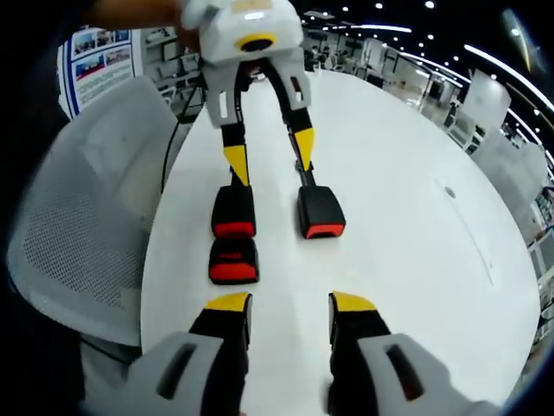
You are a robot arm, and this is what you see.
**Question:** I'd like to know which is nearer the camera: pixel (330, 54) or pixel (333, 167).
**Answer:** pixel (333, 167)

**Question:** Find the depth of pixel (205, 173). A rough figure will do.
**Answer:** 29 centimetres

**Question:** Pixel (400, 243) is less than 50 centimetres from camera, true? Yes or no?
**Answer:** yes

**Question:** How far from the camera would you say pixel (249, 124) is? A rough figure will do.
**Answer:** 41 centimetres

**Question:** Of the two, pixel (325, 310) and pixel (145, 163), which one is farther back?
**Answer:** pixel (145, 163)

